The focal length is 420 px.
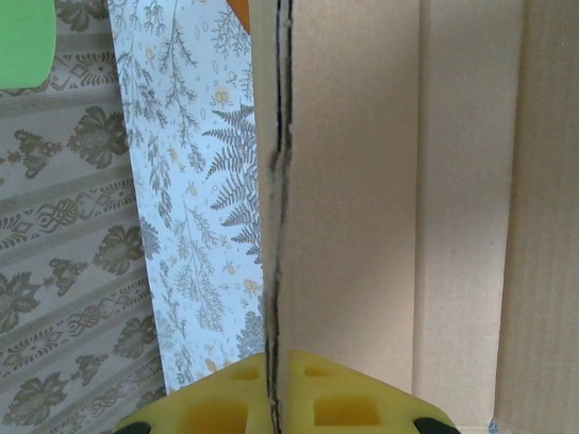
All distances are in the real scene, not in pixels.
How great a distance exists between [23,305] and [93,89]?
0.785 ft

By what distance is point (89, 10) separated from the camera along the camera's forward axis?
15.72 inches

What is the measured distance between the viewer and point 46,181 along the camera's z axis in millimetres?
412

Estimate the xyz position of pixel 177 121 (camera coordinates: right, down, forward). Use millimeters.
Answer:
(-108, -92, 396)

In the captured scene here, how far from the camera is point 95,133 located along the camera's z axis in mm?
440

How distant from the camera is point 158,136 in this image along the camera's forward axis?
421 millimetres

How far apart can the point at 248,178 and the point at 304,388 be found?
11.90 inches

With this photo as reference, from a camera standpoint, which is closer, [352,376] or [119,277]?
[352,376]

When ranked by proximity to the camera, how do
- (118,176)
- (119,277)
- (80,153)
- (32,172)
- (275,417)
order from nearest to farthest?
(275,417) < (32,172) < (80,153) < (118,176) < (119,277)

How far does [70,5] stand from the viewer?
0.39 metres

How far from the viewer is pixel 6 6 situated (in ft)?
0.47

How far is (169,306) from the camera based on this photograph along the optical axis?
528 millimetres

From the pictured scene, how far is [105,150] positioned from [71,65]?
9.4 cm

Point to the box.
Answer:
[444,174]

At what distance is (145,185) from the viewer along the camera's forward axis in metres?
0.46

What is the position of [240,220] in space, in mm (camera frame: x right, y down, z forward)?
(-47, 3, 393)

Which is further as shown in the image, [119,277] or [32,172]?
[119,277]

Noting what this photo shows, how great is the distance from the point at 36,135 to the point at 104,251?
0.16 meters
